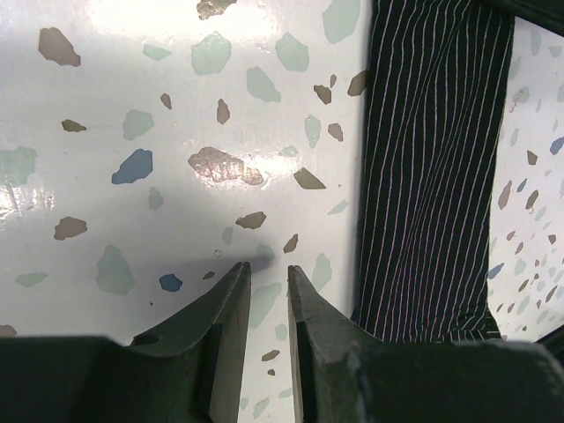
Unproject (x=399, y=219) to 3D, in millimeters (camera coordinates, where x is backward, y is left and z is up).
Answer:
(-183, -60, -3)

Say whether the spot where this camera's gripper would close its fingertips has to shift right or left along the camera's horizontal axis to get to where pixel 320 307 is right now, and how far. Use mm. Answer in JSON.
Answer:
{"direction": "right", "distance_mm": 17}

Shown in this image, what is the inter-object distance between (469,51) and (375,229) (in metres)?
0.099

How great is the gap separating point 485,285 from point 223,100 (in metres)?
0.203

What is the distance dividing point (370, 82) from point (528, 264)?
245 mm

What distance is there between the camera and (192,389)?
6.2 cm

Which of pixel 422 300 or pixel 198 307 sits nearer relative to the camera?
pixel 198 307

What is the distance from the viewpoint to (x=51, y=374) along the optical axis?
0.100 ft

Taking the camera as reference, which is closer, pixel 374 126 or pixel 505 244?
pixel 374 126

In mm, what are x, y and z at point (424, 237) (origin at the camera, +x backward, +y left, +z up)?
(-196, -78, -13)

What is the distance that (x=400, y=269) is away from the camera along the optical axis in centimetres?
19.3

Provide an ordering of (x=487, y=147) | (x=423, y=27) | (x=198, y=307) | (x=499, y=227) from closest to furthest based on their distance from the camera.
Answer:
(x=198, y=307) < (x=423, y=27) < (x=487, y=147) < (x=499, y=227)

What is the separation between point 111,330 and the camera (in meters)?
0.134

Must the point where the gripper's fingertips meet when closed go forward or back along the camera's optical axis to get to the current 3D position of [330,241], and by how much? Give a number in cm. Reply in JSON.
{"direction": "forward", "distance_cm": 2.5}

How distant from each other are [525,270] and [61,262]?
1.107 ft

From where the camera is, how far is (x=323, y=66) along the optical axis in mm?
139

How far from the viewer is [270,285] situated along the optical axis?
0.165m

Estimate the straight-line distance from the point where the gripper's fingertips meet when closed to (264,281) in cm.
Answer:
1.6

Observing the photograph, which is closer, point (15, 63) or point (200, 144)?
point (15, 63)

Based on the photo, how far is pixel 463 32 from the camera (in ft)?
0.536

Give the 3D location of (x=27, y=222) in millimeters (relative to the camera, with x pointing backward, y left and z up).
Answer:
(-108, 83, -3)

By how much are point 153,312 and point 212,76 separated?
95 mm

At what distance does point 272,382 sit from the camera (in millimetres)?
190

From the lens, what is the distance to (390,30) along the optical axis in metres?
0.146

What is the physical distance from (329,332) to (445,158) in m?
0.144

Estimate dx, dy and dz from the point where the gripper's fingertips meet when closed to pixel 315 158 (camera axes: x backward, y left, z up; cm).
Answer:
(-0.4, -2.0, 4.9)

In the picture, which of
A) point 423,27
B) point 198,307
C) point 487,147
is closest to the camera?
point 198,307
